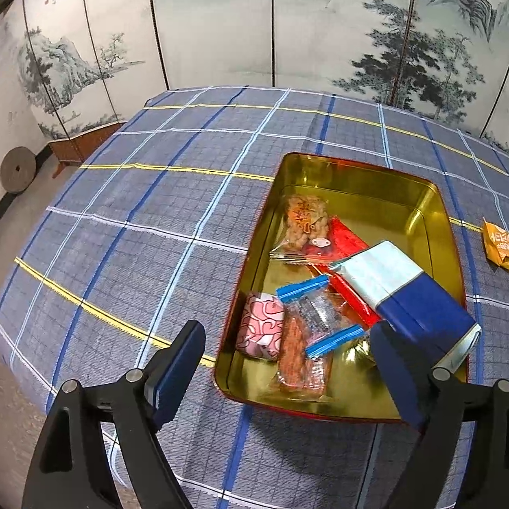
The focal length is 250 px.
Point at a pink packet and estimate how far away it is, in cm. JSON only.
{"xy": [259, 326], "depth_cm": 17.4}
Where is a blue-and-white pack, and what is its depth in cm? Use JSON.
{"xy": [403, 289], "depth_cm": 16.6}
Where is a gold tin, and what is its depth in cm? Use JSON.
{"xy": [370, 175], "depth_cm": 25.4}
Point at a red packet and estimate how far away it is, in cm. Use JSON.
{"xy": [345, 240], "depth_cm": 23.0}
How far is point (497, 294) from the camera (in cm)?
21.5
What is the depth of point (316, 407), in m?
0.17
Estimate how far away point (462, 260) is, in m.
0.24
